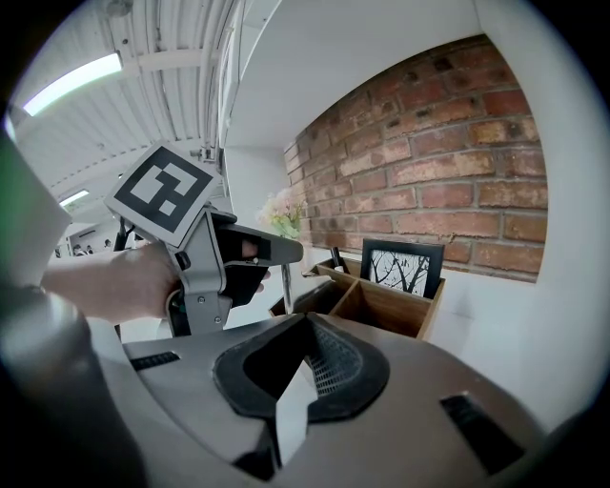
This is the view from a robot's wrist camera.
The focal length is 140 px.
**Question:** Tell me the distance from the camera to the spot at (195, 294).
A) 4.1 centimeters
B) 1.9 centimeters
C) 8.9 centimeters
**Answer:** C

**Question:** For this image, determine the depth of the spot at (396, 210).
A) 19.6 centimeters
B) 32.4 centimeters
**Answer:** B

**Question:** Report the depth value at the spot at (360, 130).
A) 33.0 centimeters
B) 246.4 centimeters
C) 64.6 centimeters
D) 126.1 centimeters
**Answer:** A

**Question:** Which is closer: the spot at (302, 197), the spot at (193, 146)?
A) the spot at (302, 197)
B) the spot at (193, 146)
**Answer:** A

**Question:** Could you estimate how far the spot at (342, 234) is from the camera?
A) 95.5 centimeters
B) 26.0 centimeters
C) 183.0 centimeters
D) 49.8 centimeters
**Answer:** D

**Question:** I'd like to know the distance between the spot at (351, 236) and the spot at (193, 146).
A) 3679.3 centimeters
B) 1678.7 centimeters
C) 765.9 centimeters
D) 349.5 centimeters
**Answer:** D

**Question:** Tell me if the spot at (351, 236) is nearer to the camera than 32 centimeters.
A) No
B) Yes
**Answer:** A

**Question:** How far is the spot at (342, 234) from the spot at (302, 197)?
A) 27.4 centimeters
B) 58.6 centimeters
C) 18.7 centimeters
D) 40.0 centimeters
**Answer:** A

